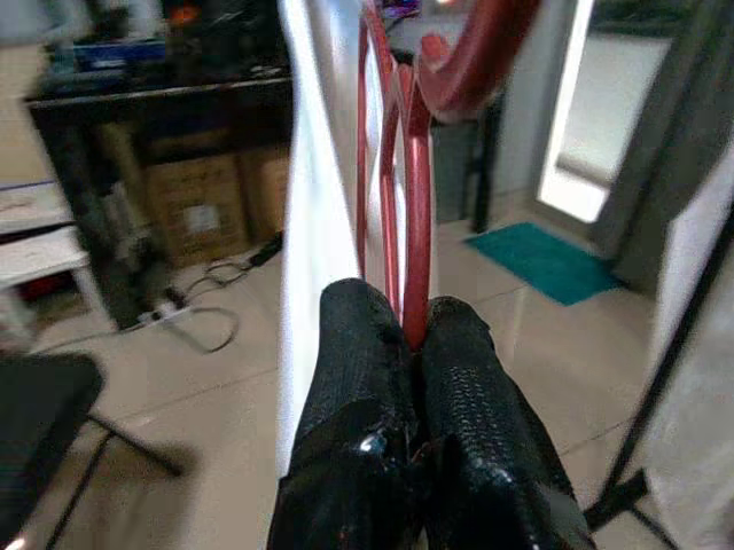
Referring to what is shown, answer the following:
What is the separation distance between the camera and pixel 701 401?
2.026 feet

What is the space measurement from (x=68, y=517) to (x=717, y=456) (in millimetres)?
1021

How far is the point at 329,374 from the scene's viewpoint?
0.220 feet

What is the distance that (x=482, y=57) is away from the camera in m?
0.067

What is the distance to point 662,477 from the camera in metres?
0.703

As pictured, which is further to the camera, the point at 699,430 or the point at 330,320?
the point at 699,430

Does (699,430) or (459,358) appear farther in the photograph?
(699,430)

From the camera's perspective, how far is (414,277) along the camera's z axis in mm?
86

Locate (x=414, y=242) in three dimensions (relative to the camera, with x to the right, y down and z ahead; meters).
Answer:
(0.009, -0.005, 0.086)

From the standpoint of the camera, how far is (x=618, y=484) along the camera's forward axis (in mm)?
890

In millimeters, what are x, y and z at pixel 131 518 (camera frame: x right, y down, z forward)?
(-447, 474, 877)

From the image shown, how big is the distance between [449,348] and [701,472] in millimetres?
732

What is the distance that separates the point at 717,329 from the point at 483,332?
2.226ft

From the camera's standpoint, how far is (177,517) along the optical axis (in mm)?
877

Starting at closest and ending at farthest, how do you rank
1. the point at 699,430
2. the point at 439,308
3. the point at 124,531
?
the point at 439,308, the point at 699,430, the point at 124,531

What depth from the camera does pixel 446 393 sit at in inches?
2.56

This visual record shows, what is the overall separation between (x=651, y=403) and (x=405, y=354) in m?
0.828
